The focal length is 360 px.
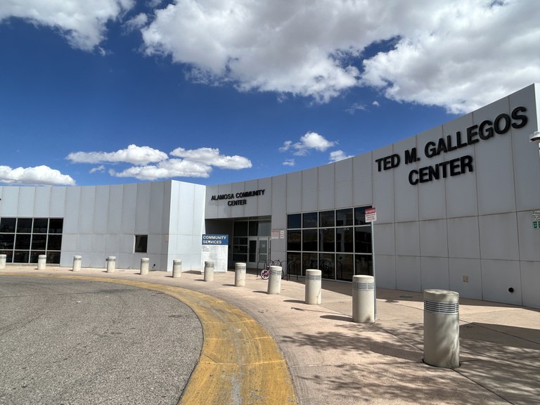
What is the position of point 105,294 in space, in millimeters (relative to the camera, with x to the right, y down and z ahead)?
(-5791, 3261, 12531)

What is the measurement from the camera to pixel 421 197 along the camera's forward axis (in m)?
14.0

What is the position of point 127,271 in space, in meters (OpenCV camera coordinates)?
(-9.31, 4.48, 23.23)

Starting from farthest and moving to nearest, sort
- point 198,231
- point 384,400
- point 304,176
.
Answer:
point 198,231
point 304,176
point 384,400

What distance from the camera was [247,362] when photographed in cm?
567

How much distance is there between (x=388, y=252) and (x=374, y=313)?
7097 mm

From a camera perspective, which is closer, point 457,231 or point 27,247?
point 457,231

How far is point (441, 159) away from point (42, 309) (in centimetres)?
1396

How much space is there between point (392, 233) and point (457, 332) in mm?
9970

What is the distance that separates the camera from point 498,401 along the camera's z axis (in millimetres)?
4184

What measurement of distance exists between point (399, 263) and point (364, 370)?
33.6ft

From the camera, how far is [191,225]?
2445cm

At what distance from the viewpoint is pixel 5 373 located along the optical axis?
5059 mm

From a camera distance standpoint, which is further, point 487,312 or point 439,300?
point 487,312

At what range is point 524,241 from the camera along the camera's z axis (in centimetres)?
1055

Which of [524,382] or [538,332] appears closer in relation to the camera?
[524,382]

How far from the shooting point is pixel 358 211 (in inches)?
659

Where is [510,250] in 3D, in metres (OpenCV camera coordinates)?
(7.38, 1.48, 10.89)

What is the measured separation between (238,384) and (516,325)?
701 centimetres

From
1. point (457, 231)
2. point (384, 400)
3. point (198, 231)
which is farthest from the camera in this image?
point (198, 231)

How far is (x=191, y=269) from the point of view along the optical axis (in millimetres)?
24078

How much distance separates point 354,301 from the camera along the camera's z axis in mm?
8617

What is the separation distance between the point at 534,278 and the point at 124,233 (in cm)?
2293
